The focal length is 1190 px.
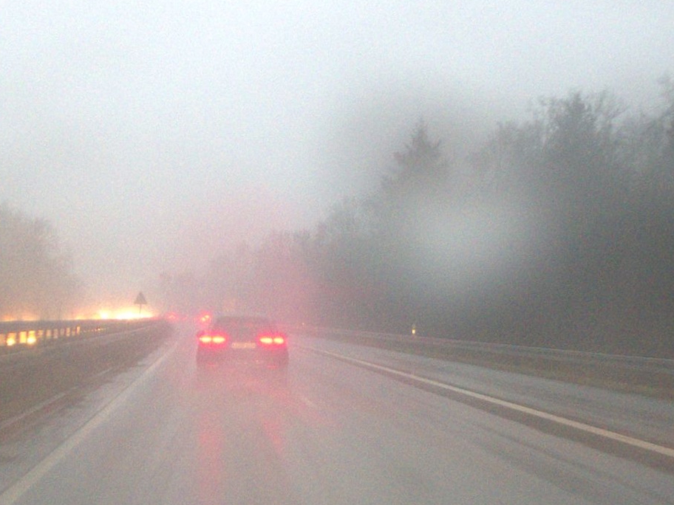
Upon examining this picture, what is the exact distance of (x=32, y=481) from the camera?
10835 mm

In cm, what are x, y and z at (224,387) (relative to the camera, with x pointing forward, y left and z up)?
(2232, 213, -242)

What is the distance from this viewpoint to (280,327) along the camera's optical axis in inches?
895

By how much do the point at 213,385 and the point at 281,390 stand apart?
1284 mm

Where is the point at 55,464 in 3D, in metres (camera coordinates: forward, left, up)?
(12.27, 2.96, -2.13)

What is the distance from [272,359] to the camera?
22546mm

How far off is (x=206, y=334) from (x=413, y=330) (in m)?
36.7

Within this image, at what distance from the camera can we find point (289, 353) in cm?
2266

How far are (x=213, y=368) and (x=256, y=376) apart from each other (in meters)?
0.82

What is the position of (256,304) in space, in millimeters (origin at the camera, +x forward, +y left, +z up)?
(22626, 1534, -948)

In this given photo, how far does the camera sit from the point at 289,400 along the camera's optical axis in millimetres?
22570

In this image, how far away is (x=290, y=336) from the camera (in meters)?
22.5

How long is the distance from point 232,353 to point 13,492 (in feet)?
40.4

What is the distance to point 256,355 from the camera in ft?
74.5

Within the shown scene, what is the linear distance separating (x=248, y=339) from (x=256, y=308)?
22.9 inches

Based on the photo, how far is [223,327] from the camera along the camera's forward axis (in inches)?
890

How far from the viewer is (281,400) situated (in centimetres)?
2254
